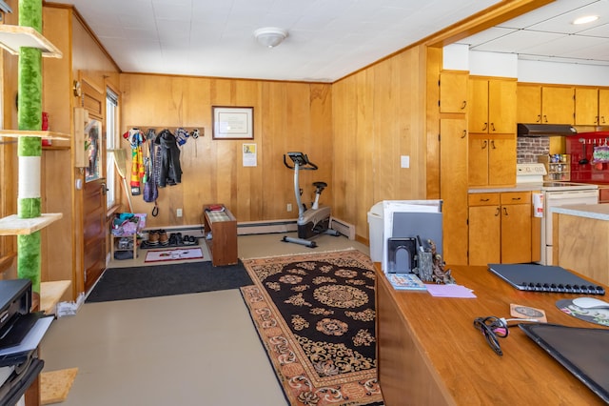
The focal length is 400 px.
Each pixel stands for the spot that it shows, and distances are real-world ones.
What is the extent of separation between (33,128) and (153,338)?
1.76 meters

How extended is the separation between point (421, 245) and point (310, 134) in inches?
214

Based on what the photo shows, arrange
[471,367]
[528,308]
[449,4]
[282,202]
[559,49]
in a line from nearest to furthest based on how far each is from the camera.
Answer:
[471,367] → [528,308] → [449,4] → [559,49] → [282,202]

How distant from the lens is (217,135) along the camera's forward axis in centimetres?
672

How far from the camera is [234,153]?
684 cm

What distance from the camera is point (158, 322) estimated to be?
330 cm

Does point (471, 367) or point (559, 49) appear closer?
point (471, 367)

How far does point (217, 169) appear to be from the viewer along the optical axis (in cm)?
677

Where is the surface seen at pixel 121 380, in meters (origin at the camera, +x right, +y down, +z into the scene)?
(-1.12, 1.08, 2.44)

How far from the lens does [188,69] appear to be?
6004 millimetres

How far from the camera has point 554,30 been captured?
4176 mm

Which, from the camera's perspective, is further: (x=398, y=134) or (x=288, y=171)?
(x=288, y=171)

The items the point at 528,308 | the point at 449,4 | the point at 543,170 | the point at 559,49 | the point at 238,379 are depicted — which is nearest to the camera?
the point at 528,308

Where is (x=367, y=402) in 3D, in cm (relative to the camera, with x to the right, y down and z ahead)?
(34, 108, 218)

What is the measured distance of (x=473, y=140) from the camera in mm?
5055

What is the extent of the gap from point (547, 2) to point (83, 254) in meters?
4.58

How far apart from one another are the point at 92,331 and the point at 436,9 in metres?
3.91

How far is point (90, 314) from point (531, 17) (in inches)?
190

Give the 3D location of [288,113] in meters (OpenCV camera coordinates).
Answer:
(-0.28, -1.57, 7.07)

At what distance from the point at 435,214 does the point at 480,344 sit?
2.97 feet

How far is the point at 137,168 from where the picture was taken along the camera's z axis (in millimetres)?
6148

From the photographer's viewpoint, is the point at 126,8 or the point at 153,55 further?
the point at 153,55

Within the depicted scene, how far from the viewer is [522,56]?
5.25 m
